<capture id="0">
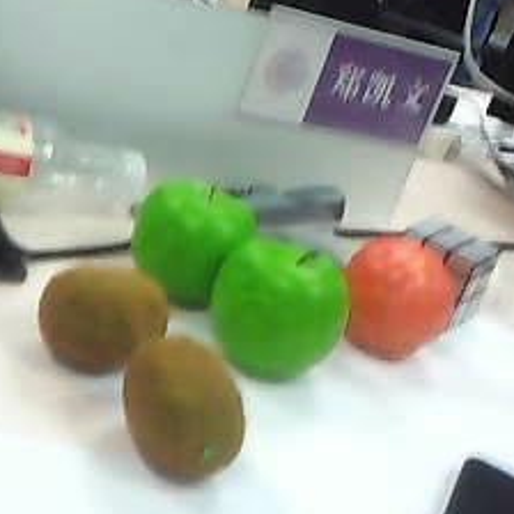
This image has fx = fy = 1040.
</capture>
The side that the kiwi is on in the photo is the left.
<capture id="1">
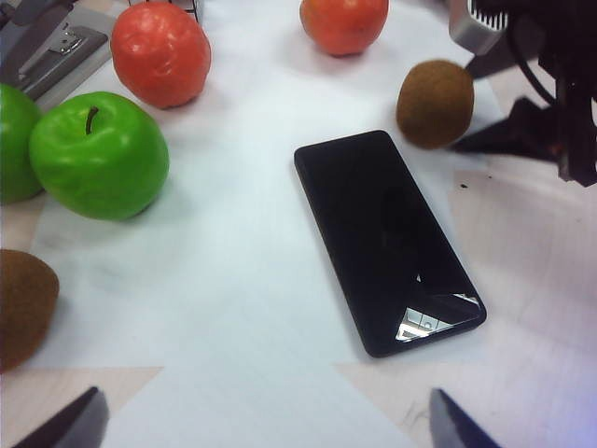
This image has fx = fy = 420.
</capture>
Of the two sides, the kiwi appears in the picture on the right.
